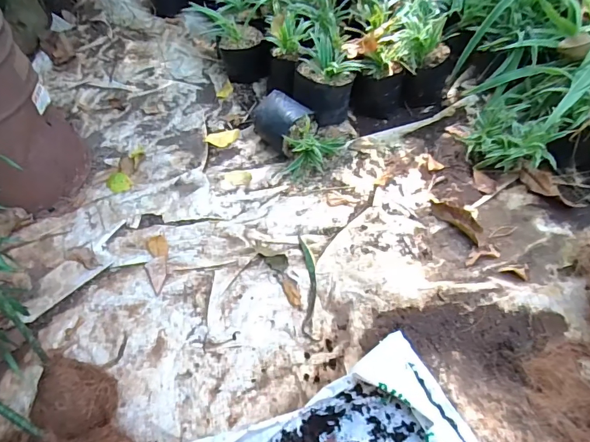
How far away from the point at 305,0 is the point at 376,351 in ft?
2.948

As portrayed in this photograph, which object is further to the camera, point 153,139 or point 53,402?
point 153,139

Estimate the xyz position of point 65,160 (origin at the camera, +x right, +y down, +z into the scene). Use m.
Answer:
(-0.512, -0.136, 0.945)

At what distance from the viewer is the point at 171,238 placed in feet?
2.882

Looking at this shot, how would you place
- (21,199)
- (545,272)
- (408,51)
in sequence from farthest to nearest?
(408,51) → (21,199) → (545,272)

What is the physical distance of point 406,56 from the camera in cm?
101.5

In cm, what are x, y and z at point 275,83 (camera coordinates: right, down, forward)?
(-5.3, -36.4, 113.9)

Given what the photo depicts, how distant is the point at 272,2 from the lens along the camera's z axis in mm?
1127

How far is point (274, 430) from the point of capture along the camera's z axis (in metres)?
0.655

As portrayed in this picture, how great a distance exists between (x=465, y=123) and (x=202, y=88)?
2.277 ft

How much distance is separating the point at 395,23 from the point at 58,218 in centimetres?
91.0

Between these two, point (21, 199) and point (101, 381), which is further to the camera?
point (21, 199)

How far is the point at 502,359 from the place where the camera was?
729 mm

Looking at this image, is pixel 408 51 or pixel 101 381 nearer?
pixel 101 381

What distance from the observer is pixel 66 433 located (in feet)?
1.908

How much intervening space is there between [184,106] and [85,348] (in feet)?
2.210

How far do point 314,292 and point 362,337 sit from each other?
0.118 m

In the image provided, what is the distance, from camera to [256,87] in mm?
1206

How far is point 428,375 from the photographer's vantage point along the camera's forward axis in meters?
0.690

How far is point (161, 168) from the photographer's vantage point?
1005 mm

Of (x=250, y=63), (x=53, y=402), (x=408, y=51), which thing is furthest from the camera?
(x=250, y=63)

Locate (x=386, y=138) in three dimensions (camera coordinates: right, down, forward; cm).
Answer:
(22.1, -20.1, 106.5)

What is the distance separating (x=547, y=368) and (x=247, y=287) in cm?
50.2
